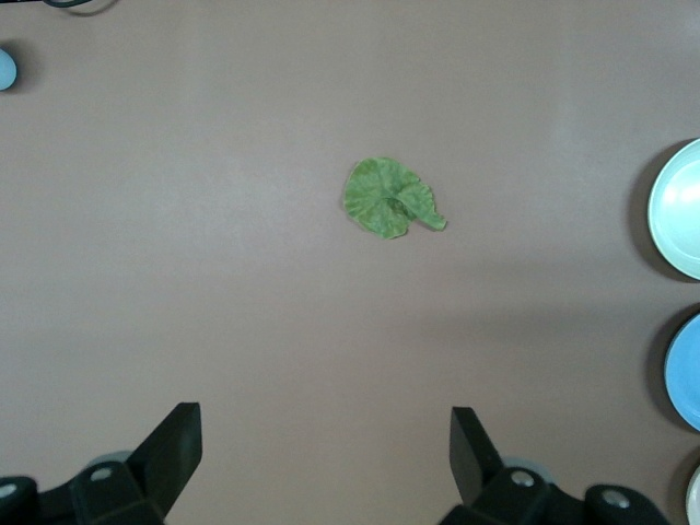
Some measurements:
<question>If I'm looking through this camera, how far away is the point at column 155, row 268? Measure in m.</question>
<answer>0.617 m</answer>
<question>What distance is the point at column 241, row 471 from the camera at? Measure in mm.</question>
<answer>626 mm</answer>
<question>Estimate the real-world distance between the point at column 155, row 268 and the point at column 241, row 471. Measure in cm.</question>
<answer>32.6 cm</answer>
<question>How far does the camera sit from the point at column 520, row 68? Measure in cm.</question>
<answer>57.1 cm</answer>
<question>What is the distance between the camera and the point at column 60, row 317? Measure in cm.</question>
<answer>62.7 cm</answer>
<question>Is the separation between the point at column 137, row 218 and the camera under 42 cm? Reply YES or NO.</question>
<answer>NO</answer>
